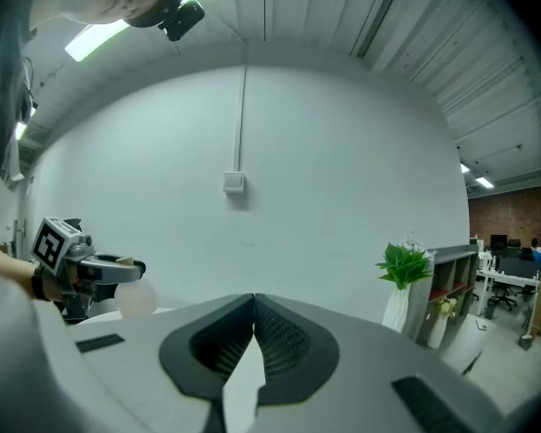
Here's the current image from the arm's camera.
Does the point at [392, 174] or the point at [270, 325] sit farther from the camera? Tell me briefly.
The point at [392, 174] is the more distant one.
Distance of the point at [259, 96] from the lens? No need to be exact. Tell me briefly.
69cm from the camera.
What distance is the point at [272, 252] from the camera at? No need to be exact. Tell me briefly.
Maybe 62cm.
